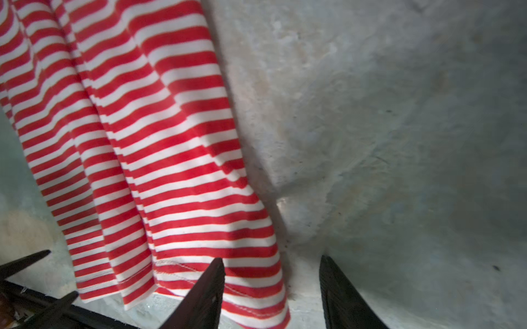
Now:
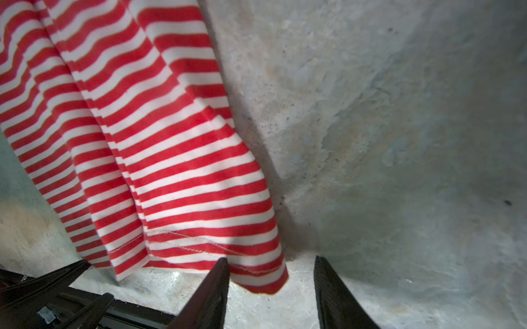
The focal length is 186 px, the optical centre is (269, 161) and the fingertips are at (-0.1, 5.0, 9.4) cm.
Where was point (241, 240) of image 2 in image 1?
[247, 281]
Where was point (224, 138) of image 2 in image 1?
[237, 187]
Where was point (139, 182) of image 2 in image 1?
[152, 215]
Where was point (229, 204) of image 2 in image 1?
[237, 245]
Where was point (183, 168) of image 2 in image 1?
[195, 207]
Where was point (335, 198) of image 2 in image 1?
[337, 247]
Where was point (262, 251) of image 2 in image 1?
[267, 294]
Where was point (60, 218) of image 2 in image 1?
[66, 240]
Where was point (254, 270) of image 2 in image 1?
[258, 312]
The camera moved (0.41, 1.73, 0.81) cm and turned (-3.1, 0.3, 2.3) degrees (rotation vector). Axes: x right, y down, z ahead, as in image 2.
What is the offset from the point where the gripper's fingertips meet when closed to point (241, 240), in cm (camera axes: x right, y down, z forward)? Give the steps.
Match in image 1: (247, 281)
Lens distortion: small, but non-square pixels can throw off triangulation
Depth by eye: about 9.3 cm
Right of the camera: about -1.4 cm
Down from the camera: about 3.7 cm
From the fingertips = (right, down, depth) - fingertips = (-1.4, 3.7, 9.3) - (-0.1, 5.0, 9.4) = (-1.3, -1.3, -0.1) cm
Between the fingers? maybe
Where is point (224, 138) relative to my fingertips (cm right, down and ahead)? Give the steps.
Match in image 1: (237, 187)
Lens distortion: small
With the camera's turn undone = (237, 187) rotated by (3.1, -0.3, -2.3) degrees = (237, 178)
Disparity in y = 178 - 138 = 40 px
Pixels from centre = 178 - 161 = 17 px
Depth = (focal length * move down - pixels from centre * move ahead) / disparity = (186 * 1.73 - 17 * 0.81) / 40 = (321.78 - 13.77) / 40 = 308.01 / 40 = 7.7 cm
Right of the camera = (x - centre x) * depth / focal length = (224 - 269) * 7.7 / 186 = -1.9 cm
Down from the camera = (y - centre y) * depth / focal length = (138 - 161) * 7.7 / 186 = -1.0 cm
From the fingertips = (right, down, depth) - fingertips = (-1.9, -1.0, 7.7) - (-0.1, 5.0, 9.4) = (-1.8, -6.0, -1.7) cm
Between the fingers? no
